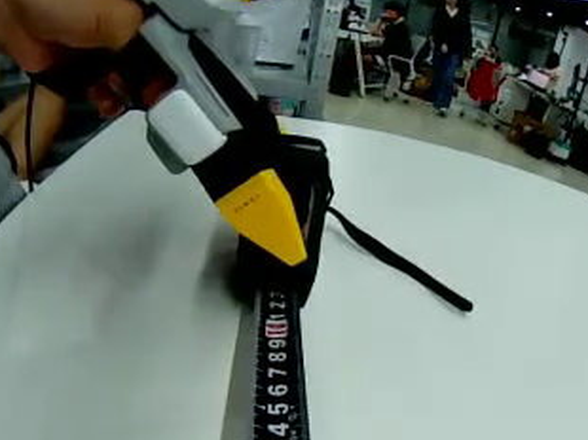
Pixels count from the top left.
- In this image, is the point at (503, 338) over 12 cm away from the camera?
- Yes.
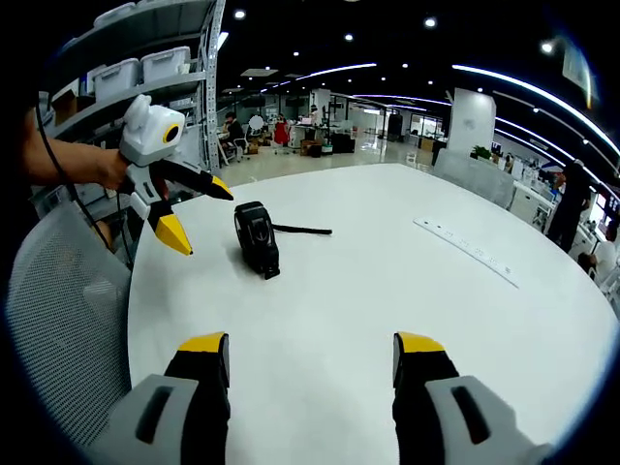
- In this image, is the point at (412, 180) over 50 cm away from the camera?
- Yes.
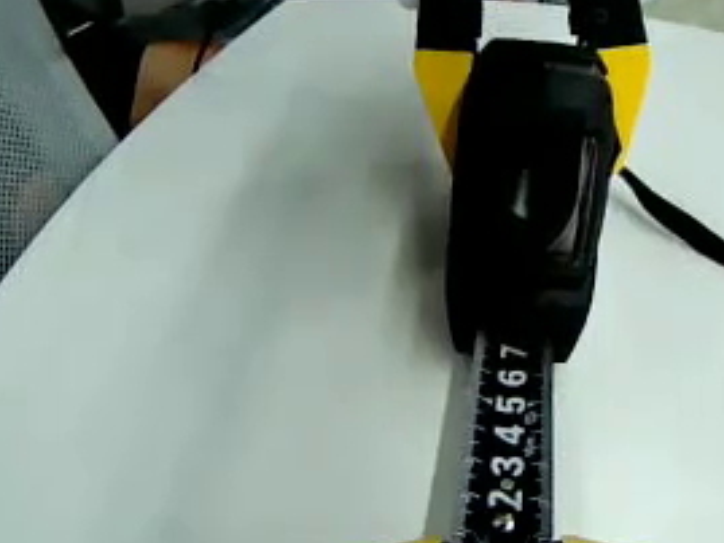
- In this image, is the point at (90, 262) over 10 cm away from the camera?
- Yes.
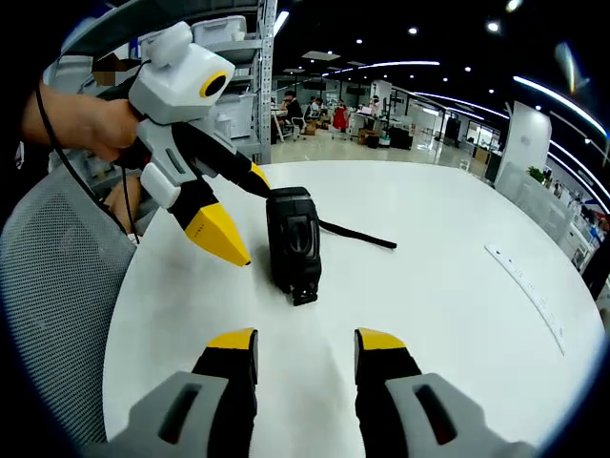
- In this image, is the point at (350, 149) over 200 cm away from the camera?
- Yes.
